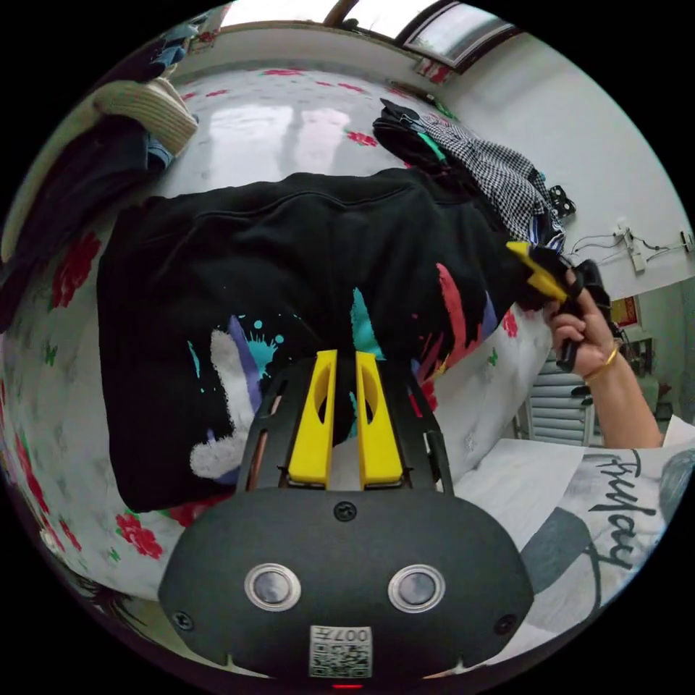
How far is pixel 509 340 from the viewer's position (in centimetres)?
39.6

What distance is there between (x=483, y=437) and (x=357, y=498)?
383 millimetres

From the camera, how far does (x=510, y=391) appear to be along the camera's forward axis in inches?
14.43

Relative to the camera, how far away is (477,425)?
31.1 cm

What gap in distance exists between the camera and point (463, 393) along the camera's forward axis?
30.8cm

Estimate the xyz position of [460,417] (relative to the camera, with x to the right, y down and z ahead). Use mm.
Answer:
(181, 106, 297)

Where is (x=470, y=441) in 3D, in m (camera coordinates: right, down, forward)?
(0.213, 0.156, 0.301)

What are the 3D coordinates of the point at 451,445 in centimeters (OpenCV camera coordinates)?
(16.2, 14.8, 28.3)

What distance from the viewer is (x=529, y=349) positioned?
0.441 m

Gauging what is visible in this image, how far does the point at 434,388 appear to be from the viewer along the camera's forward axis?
0.287m

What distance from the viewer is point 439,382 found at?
0.293m

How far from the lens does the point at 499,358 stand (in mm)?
366

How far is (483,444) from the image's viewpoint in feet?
1.034
